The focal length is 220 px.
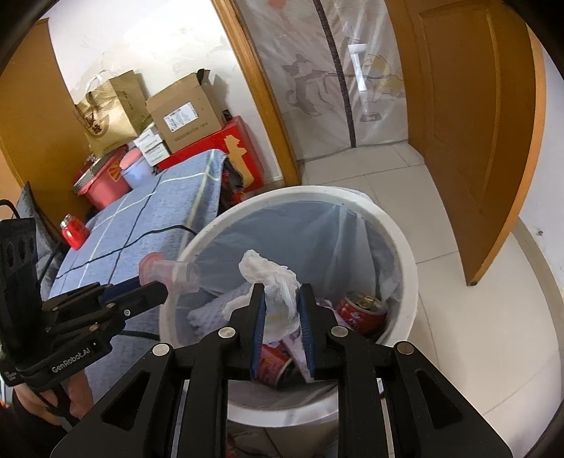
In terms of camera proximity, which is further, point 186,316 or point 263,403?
point 186,316

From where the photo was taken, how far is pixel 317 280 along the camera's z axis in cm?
28.3

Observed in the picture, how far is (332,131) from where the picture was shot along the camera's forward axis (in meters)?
1.18

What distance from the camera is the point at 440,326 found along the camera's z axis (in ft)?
1.60

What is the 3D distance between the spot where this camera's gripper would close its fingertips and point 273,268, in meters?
0.02

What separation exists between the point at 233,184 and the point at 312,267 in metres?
0.39

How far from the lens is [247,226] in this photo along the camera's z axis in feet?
0.90

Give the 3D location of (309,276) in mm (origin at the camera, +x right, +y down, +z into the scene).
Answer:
(40, 53, 287)

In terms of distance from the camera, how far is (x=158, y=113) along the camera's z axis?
0.65 meters

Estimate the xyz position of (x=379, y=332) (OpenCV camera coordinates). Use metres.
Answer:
(0.091, 0.087, 0.170)

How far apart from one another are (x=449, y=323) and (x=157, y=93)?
4.219 ft

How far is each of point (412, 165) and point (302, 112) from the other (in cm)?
69.3

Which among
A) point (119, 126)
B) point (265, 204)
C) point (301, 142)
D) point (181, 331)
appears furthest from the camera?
point (301, 142)

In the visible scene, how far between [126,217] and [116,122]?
549 mm

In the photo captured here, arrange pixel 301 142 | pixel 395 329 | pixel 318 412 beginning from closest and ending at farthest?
pixel 318 412
pixel 395 329
pixel 301 142

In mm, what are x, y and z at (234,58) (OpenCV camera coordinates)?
(-186, -732, 653)

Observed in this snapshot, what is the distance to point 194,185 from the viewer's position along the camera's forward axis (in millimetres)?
382

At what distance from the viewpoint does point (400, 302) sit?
130 mm

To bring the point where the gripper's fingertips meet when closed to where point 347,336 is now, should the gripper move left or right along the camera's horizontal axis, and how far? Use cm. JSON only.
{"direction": "right", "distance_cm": 2.5}

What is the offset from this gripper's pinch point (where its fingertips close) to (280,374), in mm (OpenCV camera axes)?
(-1, 93, 47)

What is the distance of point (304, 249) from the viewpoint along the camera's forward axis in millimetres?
277

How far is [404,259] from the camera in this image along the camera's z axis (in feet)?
0.48

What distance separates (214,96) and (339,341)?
95.1 cm

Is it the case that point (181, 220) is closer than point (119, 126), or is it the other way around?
point (181, 220)

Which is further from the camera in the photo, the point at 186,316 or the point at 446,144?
the point at 446,144

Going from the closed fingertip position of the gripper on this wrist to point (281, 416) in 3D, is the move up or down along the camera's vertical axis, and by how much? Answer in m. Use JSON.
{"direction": "down", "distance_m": 0.074}

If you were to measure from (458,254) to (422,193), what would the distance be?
36.7 cm
